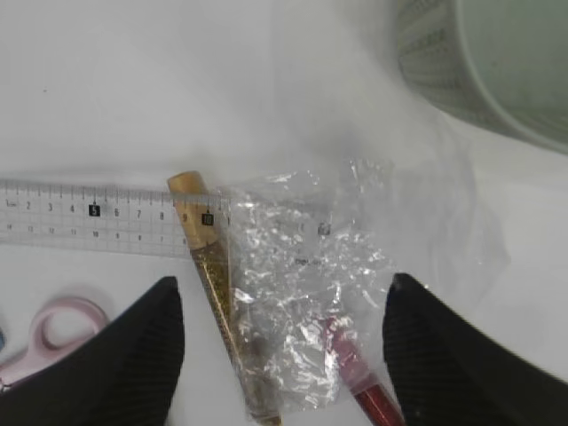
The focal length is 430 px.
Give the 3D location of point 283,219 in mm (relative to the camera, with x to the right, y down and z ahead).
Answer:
(-1, 10, 181)

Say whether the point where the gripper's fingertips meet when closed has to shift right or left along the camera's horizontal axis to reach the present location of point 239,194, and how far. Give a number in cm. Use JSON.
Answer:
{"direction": "left", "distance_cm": 2.0}

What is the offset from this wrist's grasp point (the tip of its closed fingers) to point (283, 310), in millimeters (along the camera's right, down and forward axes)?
(0, 30, 90)

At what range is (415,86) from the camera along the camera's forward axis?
0.520 ft

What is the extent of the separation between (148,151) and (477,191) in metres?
0.15

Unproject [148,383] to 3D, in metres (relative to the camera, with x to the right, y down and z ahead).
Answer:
(-0.028, 0.039, 0.091)

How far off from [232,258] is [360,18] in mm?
117

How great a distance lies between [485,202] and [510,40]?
71mm

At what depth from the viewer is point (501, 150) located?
197 millimetres

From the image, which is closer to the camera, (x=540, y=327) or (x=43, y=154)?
(x=43, y=154)

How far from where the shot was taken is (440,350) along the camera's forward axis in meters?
0.08

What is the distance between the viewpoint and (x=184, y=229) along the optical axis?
0.19 meters

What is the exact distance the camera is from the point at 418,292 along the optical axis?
10.3 cm

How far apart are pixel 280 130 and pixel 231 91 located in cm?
2.7

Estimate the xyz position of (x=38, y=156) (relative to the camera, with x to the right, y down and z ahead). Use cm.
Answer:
(-10.9, -1.8, 19.4)

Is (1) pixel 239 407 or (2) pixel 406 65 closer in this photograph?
(2) pixel 406 65

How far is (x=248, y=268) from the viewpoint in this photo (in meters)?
0.20

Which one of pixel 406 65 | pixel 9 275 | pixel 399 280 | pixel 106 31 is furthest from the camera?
pixel 9 275

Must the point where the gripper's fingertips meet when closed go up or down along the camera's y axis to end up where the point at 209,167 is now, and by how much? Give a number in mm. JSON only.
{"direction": "up", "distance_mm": 39}

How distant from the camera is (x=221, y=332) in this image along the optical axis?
20.3cm

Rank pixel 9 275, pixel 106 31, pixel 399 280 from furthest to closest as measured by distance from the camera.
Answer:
pixel 9 275, pixel 106 31, pixel 399 280

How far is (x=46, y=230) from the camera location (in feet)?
0.65

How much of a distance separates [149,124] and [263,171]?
5.4 cm

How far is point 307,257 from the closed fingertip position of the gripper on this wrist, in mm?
62

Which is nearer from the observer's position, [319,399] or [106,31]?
[106,31]

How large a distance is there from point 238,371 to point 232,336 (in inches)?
0.72

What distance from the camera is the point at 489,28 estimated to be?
18.3cm
